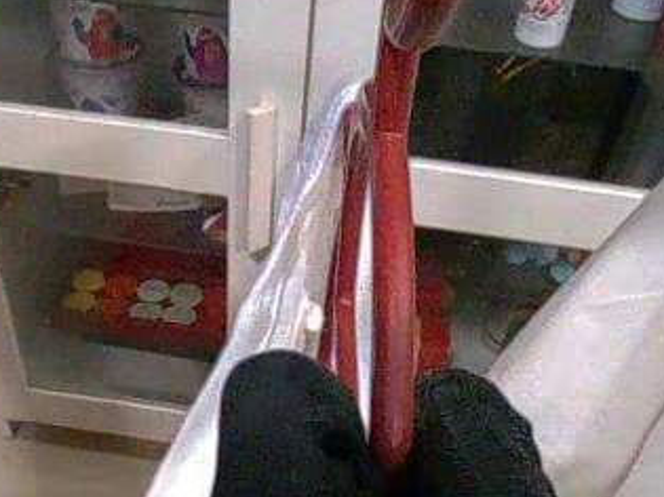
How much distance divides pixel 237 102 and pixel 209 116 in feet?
0.256

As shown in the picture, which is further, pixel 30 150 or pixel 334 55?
pixel 30 150

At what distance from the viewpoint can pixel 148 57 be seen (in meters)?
0.724

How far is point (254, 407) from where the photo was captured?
0.253 ft

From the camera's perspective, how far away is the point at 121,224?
832 millimetres

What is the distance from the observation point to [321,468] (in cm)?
6.9

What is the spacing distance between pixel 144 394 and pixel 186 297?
121 mm

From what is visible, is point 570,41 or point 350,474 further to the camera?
point 570,41

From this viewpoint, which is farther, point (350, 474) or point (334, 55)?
point (334, 55)

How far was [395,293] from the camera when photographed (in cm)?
8.9

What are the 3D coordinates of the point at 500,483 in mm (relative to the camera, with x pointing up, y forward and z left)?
(-20, 70, -14)

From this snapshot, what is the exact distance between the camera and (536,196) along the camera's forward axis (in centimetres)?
74.0

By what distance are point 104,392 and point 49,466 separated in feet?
0.380

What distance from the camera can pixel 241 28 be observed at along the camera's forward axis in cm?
61.1

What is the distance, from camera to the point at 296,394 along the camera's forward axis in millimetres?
78

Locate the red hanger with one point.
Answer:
[393, 203]

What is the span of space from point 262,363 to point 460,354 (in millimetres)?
821

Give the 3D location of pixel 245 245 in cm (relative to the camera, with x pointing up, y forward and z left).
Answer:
(0.2, 72.4, 7.4)
